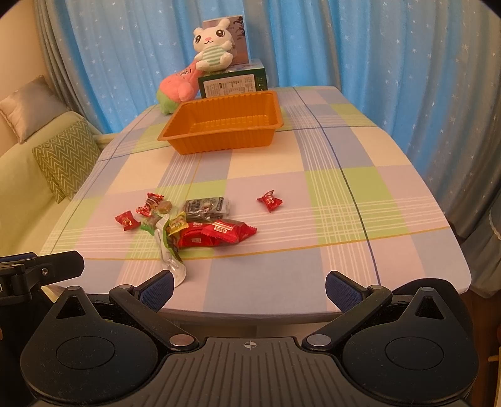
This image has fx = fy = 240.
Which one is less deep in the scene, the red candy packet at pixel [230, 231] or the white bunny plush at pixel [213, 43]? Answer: The red candy packet
